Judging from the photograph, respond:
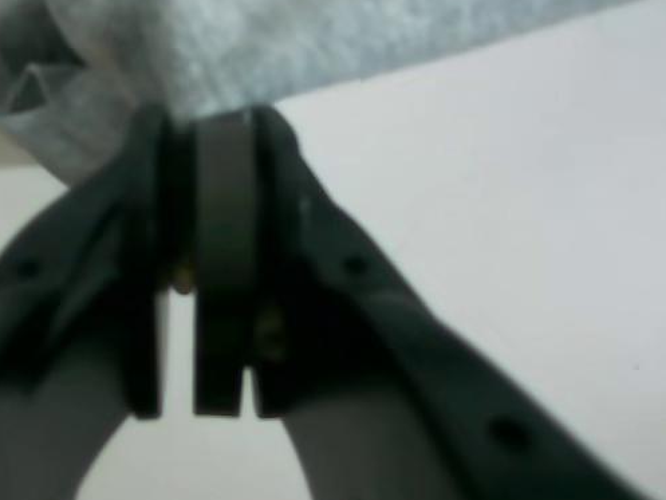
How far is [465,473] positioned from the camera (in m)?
0.06

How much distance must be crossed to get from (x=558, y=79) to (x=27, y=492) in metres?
0.16

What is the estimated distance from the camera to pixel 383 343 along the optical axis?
0.08 m

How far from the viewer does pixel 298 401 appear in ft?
0.33

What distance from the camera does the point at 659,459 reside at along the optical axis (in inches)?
8.00

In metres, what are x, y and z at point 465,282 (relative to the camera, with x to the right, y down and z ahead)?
(0.033, 0.008, 0.199)

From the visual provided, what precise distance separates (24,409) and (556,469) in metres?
0.05

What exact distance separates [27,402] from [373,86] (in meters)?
0.14

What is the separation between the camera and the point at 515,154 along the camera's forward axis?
196 mm

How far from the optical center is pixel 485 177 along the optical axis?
197mm

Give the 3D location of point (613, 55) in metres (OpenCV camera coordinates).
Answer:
(0.068, -0.049, 0.194)

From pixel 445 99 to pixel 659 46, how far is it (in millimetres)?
53

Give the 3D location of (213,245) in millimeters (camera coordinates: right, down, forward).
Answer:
(-15, -1, 89)

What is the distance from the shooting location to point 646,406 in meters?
0.20

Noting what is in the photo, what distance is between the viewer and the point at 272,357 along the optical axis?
0.318 ft

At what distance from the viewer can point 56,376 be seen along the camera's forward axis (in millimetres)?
78

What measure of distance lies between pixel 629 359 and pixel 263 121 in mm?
134
